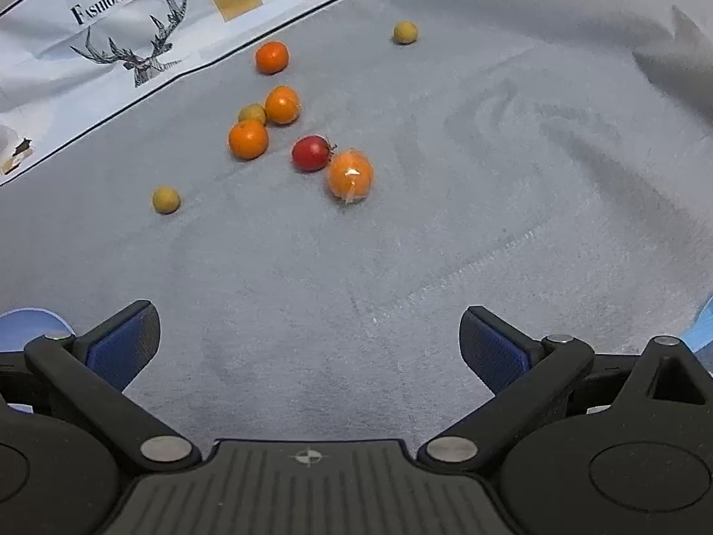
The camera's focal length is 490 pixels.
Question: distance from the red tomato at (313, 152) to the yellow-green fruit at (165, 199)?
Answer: The distance is about 150 mm.

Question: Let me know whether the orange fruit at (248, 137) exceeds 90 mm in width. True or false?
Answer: False.

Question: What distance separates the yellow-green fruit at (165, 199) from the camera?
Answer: It's 455 mm away.

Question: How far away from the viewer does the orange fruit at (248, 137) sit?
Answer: Depth: 463 mm.

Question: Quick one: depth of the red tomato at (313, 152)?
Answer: Maybe 428 mm.

